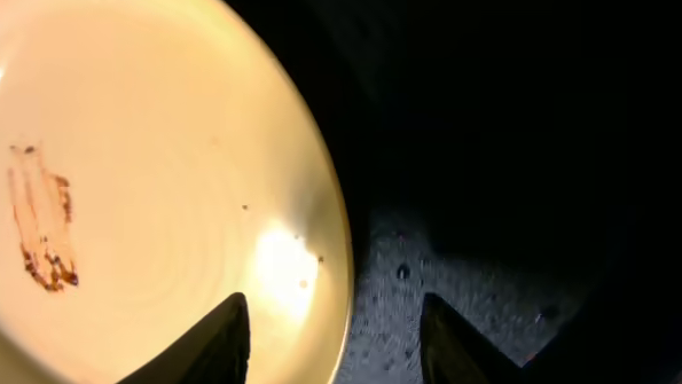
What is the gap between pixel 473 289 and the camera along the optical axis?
0.368 feet

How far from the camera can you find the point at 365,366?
0.126m

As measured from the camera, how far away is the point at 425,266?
0.114 m

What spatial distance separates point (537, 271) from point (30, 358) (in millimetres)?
200

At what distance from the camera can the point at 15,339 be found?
0.502ft

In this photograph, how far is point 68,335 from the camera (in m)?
0.144

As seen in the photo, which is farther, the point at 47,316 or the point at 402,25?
the point at 47,316

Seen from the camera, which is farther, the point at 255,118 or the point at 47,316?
the point at 47,316

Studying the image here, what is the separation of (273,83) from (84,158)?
3.03 inches

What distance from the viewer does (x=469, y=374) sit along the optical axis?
2.78 inches

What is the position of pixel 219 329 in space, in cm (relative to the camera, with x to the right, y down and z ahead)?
(-2.6, 2.9, 7.9)

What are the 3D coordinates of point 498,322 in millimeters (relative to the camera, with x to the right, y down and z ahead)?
(47, 39, 112)

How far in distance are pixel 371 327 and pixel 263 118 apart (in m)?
0.075

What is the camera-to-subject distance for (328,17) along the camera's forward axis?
0.107 metres

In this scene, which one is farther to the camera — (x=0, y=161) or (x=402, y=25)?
(x=0, y=161)

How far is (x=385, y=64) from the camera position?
10.6 cm

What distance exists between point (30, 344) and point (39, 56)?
117mm
